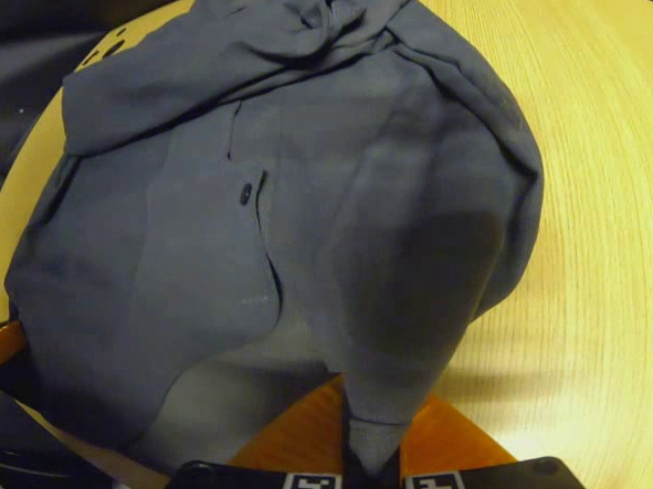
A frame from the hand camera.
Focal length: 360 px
* **lens-to-spot at pixel <126, 303> distance (cm):** 21
* **camera depth of the spot at pixel <209, 116> (cm):** 26
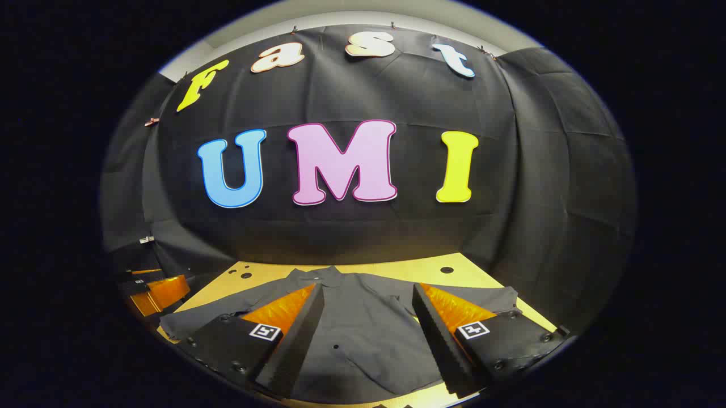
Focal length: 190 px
* **lens-to-spot at pixel <372, 154> distance (cm):** 57
* **camera depth of the spot at pixel <220, 135> (cm):** 45
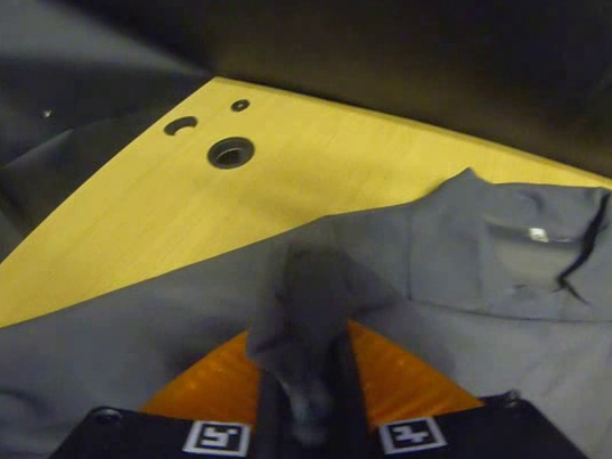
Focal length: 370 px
* **lens-to-spot at pixel <478, 59> distance (cm):** 24
* **camera depth of the spot at pixel <195, 199> (cm):** 34
